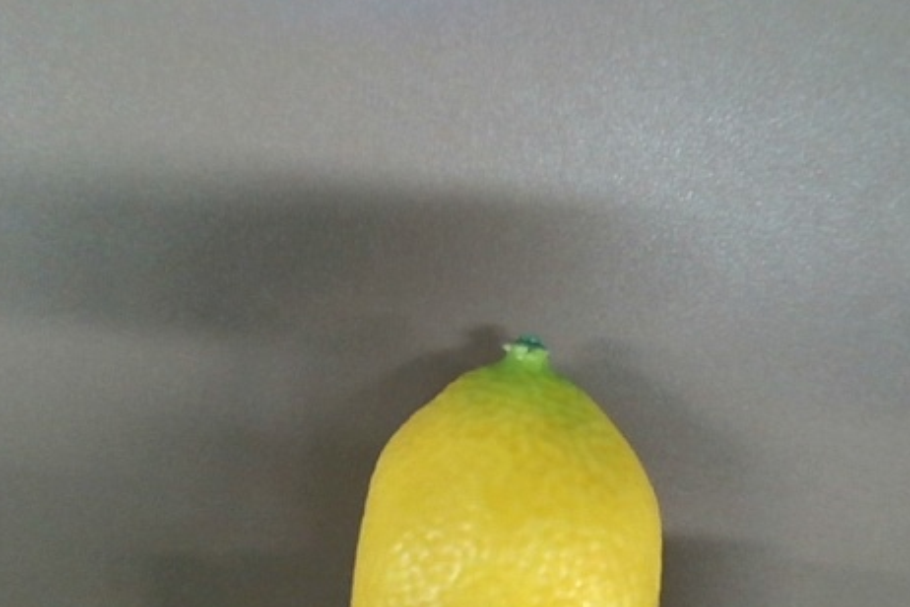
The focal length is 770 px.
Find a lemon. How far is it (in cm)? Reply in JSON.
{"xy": [505, 596], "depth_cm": 11.8}
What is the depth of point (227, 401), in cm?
17.1
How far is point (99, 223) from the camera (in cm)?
16.5
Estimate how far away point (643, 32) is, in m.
0.156
